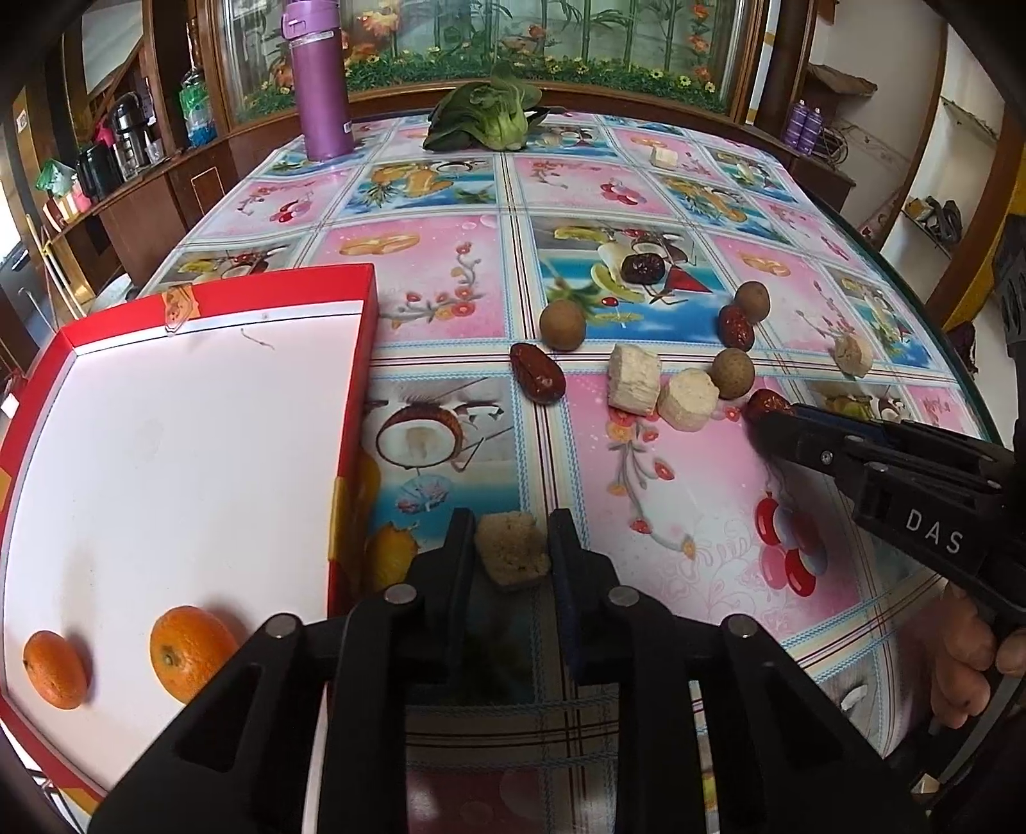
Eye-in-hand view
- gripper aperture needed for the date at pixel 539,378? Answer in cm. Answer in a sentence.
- To fit around the date at pixel 539,378, the fingers should spread 1.7 cm.
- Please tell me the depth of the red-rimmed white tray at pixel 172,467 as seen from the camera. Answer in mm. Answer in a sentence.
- The red-rimmed white tray at pixel 172,467 lies at roughly 125 mm from the camera.
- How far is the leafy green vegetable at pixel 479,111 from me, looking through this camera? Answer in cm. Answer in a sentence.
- Looking through the camera, the leafy green vegetable at pixel 479,111 is about 30.3 cm away.
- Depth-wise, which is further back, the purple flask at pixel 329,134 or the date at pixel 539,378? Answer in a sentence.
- When the purple flask at pixel 329,134 and the date at pixel 539,378 are compared by camera distance, the farther is the purple flask.
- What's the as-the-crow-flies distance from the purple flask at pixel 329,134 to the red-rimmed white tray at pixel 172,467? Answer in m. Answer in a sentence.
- The estimated distance from the red-rimmed white tray at pixel 172,467 to the purple flask at pixel 329,134 is 0.425 m.
